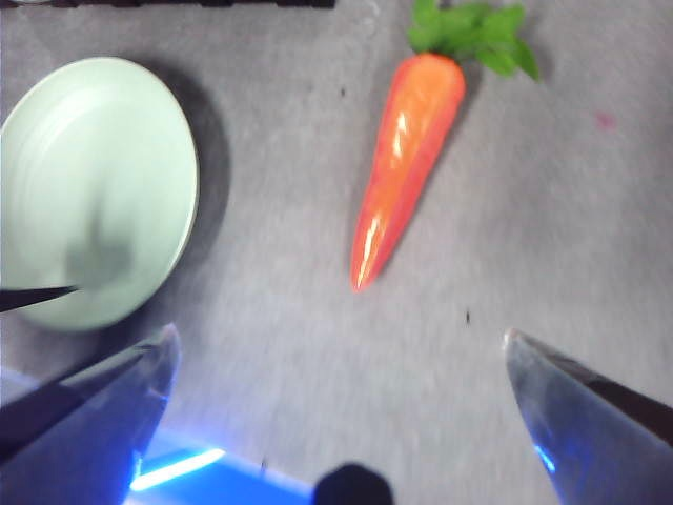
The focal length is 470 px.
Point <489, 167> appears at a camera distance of 11.3 inches.
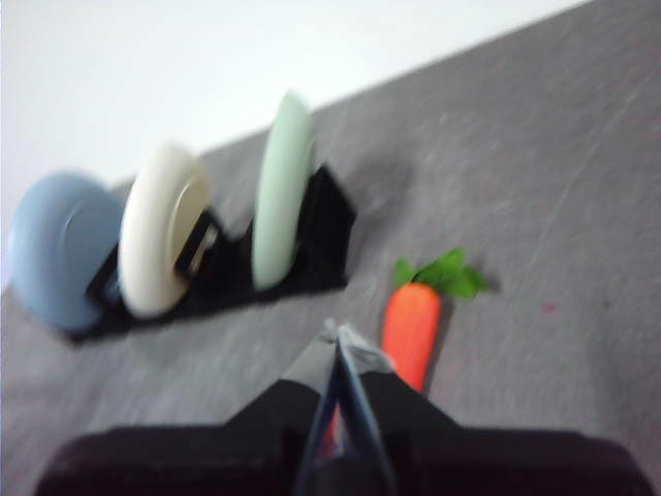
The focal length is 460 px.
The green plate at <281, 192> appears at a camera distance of 14.7 inches.
